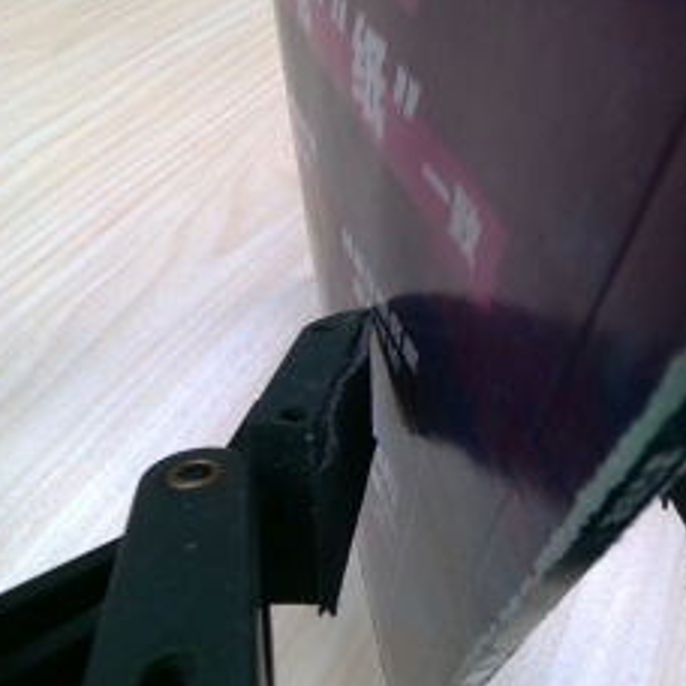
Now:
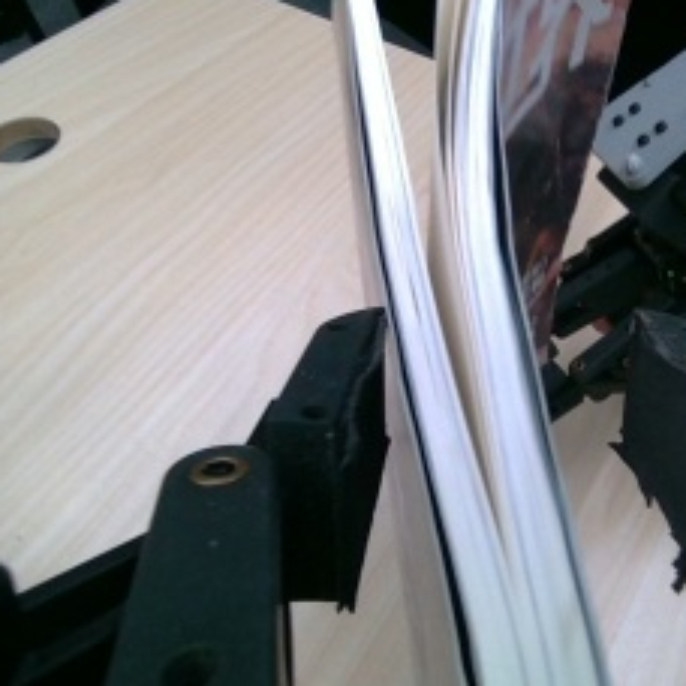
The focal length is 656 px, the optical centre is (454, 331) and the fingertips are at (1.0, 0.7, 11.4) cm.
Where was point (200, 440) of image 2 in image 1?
[92, 323]
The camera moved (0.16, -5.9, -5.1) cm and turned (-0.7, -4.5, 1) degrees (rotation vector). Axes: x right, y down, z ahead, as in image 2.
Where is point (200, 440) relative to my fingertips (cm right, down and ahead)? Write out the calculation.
Match in image 1: (92, 323)
Lens distortion: small
With the camera's turn undone = (92, 323) rotated by (0.7, 4.5, -1) degrees = (156, 321)
Shift in y = 321 - 440 = -119 px
Pixels from centre = 321 - 331 = -10 px
Depth = (focal length · move down - pixels from centre · move ahead) / shift = (656 · (-5.9) - (-10) · (-5.1)) / (-119) = (-3870.4 - 51) / (-119) = -3921.4 / (-119) = 33.0 cm
Right of the camera = (x - centre x) · depth / focal length = (200 - 454) · 33.0 / 656 = -12.8 cm
Down from the camera = (y - centre y) · depth / focal length = (440 - 331) · 33.0 / 656 = 5.5 cm
Offset = (right, down, depth) - fingertips = (-12.8, 5.5, 33.0) - (1.0, 0.7, 11.4) = (-13.8, 4.8, 21.6) cm
Between the fingers? no
